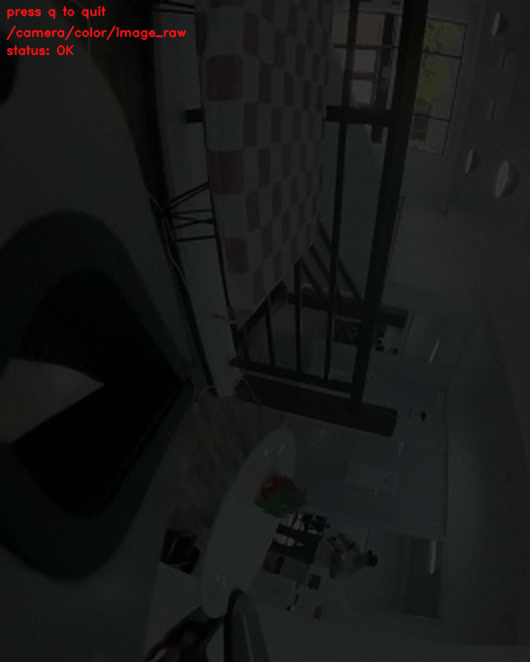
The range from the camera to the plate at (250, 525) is 0.23 m.
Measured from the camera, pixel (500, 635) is 1.60 m away.
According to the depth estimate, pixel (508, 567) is 2.13 m from the camera.
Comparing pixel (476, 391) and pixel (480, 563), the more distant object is pixel (476, 391).
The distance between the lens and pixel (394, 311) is 2.97 m.
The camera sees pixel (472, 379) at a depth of 4.12 m.
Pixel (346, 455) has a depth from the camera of 3.80 m.
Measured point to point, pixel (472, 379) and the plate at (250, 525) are 5.18 m apart.
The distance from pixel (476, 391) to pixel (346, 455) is 2.59 m.
